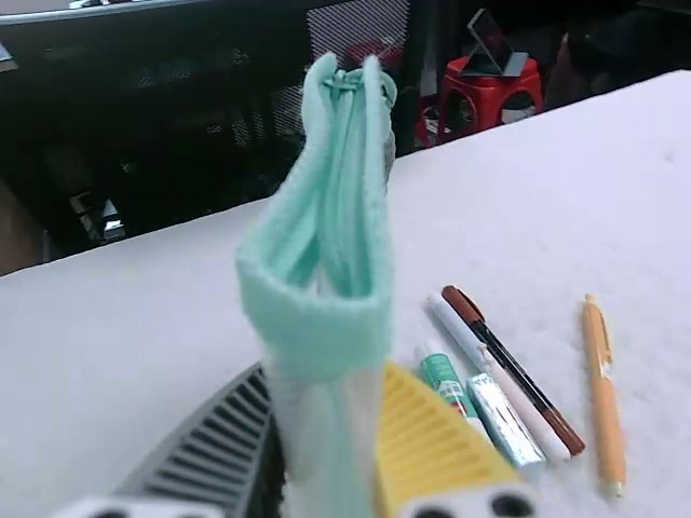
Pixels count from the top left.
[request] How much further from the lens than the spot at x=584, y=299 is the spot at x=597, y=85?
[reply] Roughly 125.5cm.
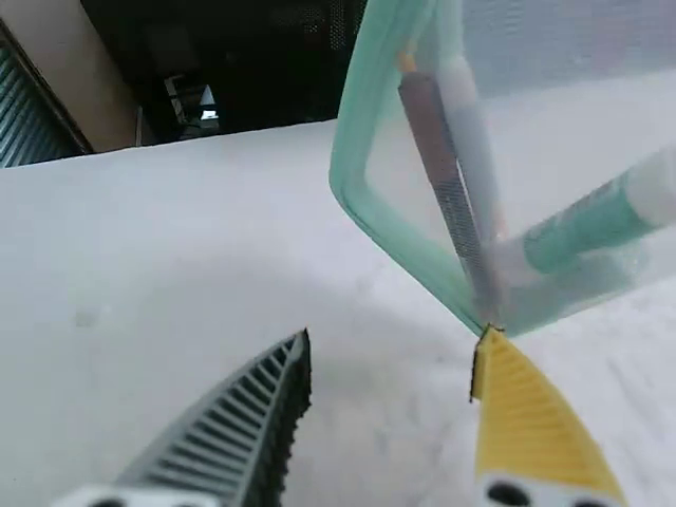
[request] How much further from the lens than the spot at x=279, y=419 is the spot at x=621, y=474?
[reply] Roughly 12.8cm.
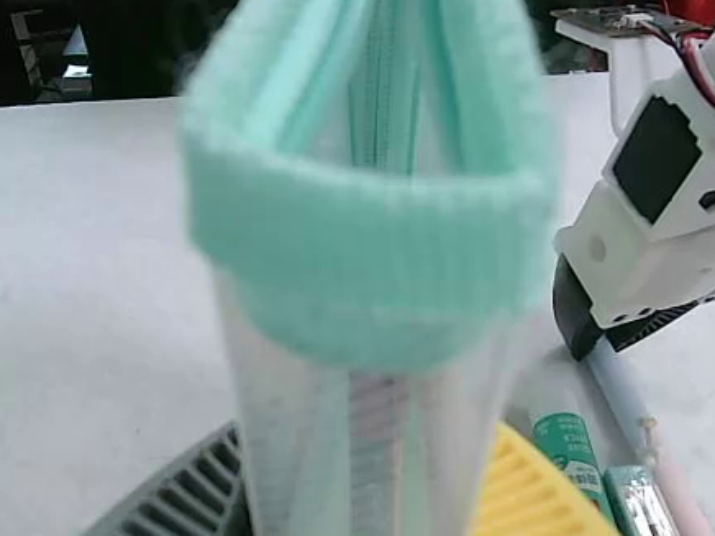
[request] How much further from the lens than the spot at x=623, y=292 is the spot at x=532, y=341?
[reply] Roughly 7.9cm.
